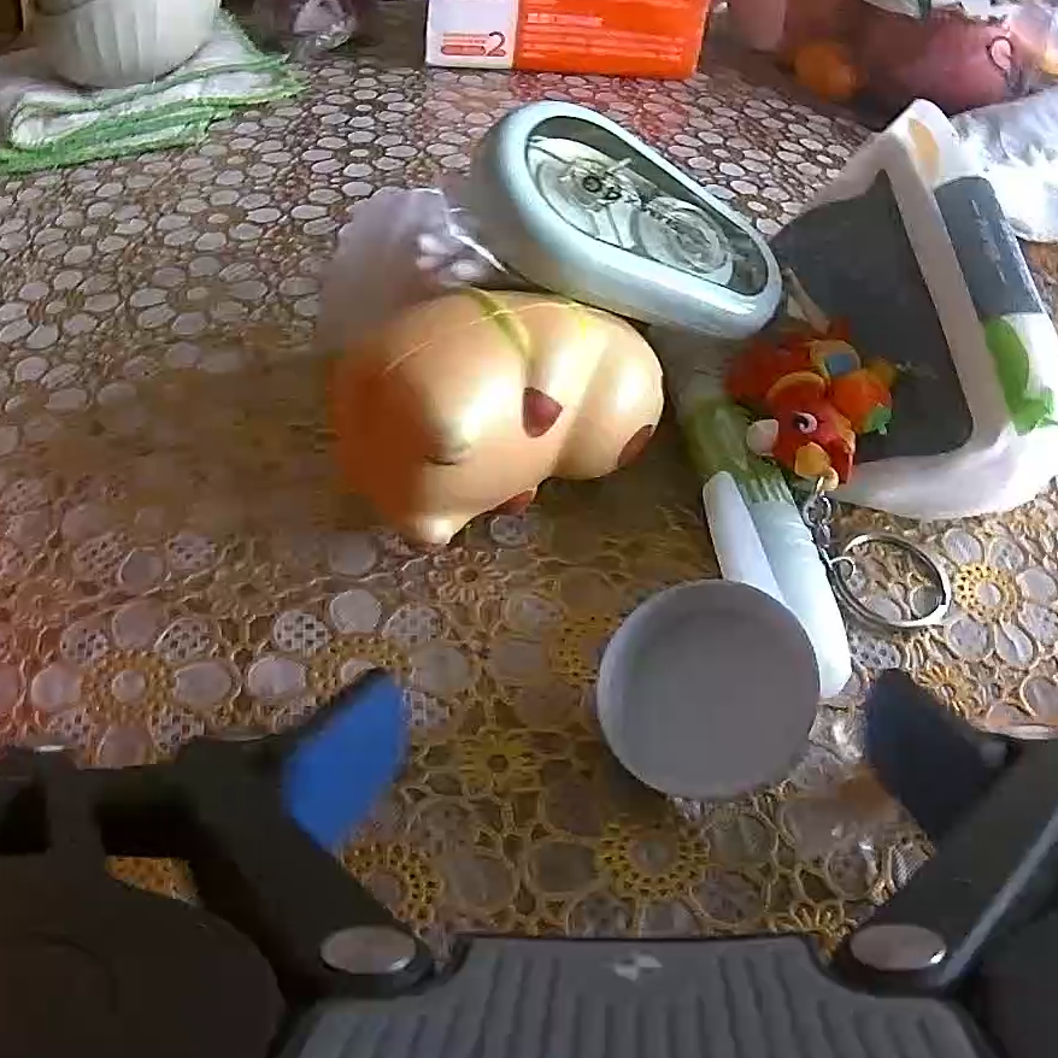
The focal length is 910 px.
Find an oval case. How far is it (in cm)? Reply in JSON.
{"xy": [627, 215], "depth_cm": 20.2}
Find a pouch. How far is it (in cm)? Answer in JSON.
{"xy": [946, 339], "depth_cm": 20.6}
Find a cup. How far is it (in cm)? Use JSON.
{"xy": [709, 688], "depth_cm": 15.2}
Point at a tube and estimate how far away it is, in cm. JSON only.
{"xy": [770, 538], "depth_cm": 18.4}
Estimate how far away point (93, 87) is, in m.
0.322
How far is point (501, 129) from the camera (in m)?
0.186
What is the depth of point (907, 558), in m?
0.210
